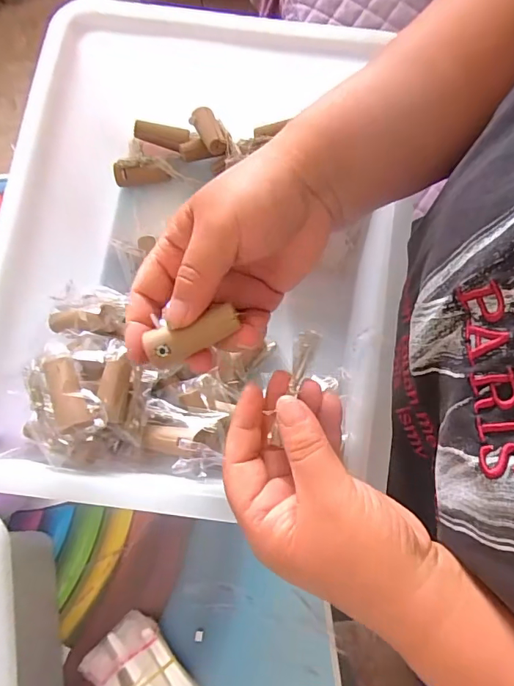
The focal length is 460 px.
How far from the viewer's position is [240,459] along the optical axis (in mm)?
231

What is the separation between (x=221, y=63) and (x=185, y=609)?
453 millimetres

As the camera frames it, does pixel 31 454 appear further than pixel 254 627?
No

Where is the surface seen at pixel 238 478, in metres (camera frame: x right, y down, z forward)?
(-0.008, 0.069, 0.227)

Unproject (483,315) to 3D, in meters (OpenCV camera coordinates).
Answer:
(0.102, -0.012, 0.198)

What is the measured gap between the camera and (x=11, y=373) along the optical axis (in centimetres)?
34.4

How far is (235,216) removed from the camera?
229mm

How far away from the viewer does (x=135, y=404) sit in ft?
1.082

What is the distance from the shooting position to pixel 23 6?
1.147 m

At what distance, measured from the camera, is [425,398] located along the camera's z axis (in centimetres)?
24.8

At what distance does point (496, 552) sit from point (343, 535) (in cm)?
6.9

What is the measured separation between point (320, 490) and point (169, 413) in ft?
0.553

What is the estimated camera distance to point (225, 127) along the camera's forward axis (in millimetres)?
458

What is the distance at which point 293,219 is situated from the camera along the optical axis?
0.813 ft

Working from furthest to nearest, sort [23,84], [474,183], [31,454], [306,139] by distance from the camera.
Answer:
1. [23,84]
2. [31,454]
3. [306,139]
4. [474,183]

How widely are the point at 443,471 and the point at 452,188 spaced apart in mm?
145

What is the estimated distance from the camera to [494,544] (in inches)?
7.57

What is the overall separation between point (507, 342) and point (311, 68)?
0.306 meters

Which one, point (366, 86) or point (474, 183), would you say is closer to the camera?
point (474, 183)

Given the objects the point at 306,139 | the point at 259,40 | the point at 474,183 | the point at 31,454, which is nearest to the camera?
the point at 474,183

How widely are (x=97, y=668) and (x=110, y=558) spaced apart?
0.078m

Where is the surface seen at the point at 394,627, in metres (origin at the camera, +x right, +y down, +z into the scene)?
(0.062, 0.127, 0.193)

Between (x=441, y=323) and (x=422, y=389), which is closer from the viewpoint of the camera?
(x=441, y=323)
